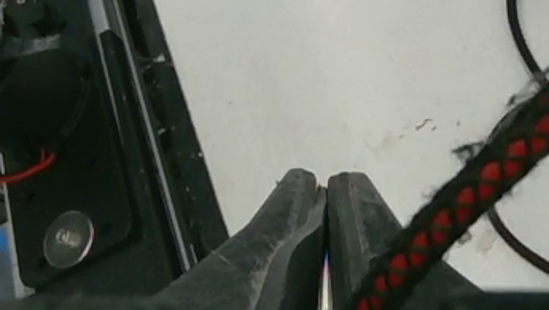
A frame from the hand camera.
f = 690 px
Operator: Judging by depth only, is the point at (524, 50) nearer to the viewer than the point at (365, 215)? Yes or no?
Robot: No.
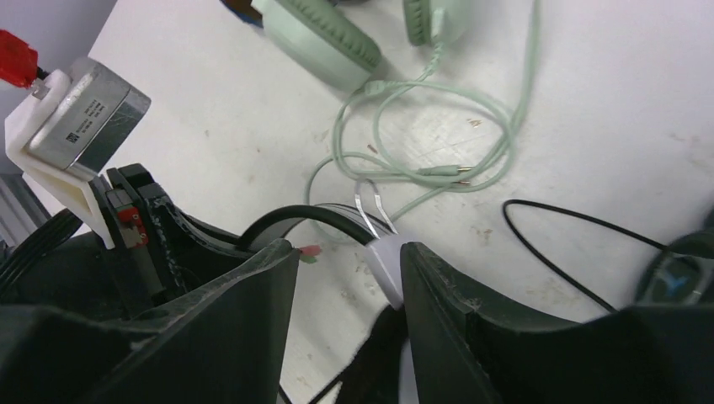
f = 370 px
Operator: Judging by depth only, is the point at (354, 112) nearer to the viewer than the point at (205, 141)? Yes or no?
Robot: Yes.
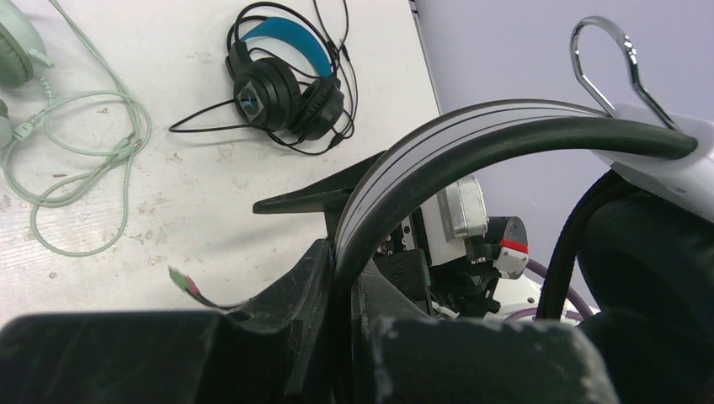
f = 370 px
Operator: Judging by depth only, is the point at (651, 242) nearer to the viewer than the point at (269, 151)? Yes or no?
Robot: Yes.
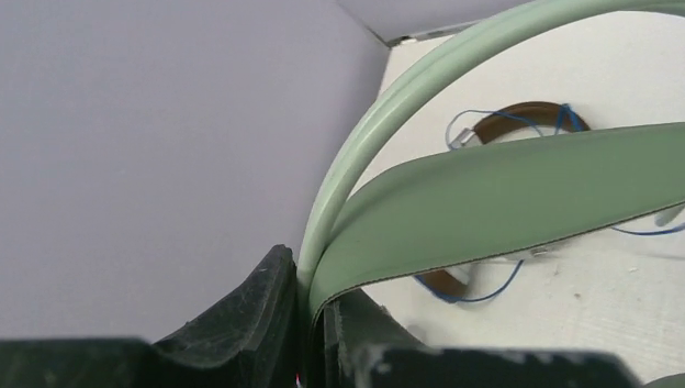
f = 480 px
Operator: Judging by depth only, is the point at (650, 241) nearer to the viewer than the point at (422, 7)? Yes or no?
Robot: Yes.
